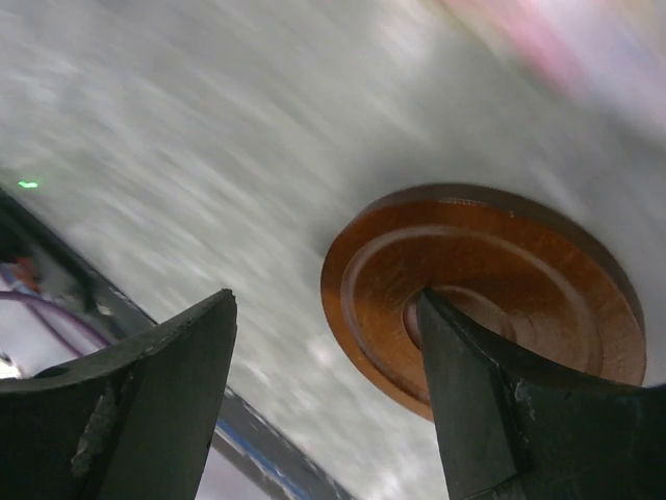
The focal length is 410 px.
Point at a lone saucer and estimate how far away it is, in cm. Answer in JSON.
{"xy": [489, 271], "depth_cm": 12.7}
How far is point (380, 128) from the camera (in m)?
0.13
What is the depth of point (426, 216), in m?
0.13
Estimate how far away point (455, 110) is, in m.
0.11
